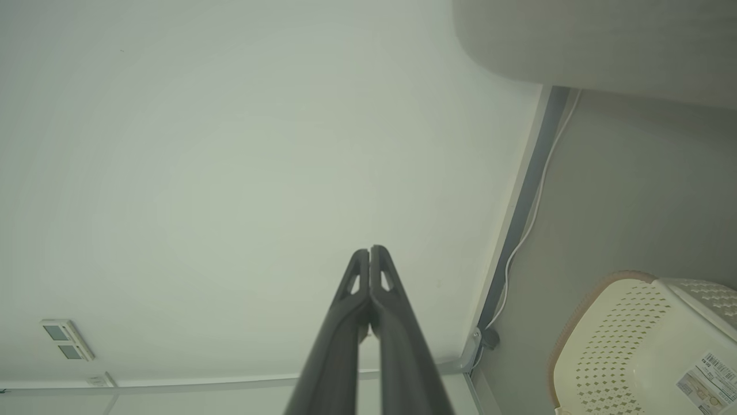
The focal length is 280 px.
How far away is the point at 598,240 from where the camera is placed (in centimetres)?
56.2

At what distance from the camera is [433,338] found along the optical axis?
97.3 cm

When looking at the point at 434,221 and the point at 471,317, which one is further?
the point at 471,317

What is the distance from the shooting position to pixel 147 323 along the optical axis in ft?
2.666

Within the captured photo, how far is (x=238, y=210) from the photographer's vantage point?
2.257ft

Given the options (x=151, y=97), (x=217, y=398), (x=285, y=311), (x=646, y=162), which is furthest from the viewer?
(x=217, y=398)

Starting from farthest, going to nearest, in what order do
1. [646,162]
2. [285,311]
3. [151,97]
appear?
[285,311] → [151,97] → [646,162]

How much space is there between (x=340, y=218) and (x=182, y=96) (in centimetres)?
42.3

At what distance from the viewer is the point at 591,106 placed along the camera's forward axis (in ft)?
1.864

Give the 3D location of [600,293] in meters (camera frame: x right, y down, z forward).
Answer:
(0.322, 0.088, 0.384)

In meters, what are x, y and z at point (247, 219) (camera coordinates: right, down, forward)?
(-0.298, -0.028, 0.701)

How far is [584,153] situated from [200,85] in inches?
31.85

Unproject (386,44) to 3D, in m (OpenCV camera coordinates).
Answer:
(0.036, -0.375, 0.566)

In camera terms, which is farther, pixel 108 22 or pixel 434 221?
pixel 434 221

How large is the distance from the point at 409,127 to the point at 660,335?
58.6cm

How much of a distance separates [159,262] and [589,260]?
3.342 feet

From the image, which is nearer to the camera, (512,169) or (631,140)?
(631,140)

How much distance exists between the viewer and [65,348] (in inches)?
32.51

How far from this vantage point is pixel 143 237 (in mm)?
693

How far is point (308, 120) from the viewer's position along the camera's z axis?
614 millimetres

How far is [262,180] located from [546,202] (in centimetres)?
70.1

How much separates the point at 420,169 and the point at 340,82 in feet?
0.878

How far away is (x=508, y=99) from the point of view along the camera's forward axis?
64.6cm
